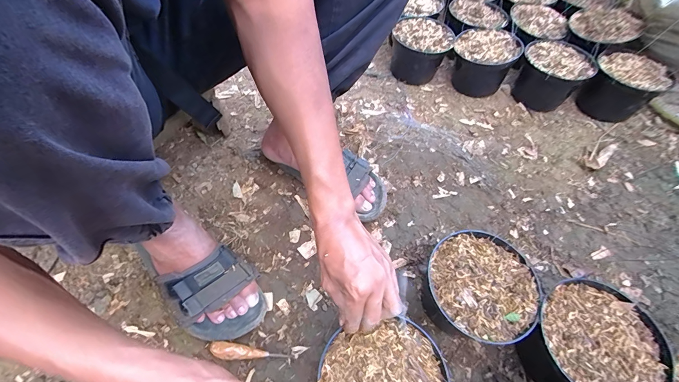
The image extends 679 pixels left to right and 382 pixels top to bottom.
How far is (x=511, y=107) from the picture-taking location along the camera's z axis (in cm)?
73.7

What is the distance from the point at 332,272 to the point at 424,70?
59.6cm

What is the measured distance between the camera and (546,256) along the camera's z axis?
543 mm

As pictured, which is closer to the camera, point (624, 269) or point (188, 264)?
point (188, 264)

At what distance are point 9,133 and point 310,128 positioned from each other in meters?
0.25

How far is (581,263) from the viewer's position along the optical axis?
0.53 m

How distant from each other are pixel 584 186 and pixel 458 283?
15.60 inches

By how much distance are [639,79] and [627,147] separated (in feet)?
0.46

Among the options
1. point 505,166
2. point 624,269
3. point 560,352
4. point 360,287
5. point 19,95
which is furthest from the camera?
point 505,166

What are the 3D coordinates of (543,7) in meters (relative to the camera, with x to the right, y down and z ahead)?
(0.509, -0.457, 0.777)

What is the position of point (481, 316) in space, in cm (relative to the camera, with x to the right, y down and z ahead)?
(18.2, 16.1, 39.9)

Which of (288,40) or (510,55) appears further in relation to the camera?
(510,55)

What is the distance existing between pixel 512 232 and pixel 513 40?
45.3 centimetres

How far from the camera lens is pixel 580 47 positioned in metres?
0.69

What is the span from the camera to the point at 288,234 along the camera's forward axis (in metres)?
0.56

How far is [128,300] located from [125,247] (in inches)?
3.56

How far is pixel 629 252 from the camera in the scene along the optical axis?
21.28 inches

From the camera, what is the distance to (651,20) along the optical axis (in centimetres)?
66.5

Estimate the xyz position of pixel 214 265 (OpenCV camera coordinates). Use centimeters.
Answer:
(-18.0, 10.8, 44.9)

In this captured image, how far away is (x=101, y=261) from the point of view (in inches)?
20.24

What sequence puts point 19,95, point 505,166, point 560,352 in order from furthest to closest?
point 505,166 > point 560,352 > point 19,95

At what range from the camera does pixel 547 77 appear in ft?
2.11
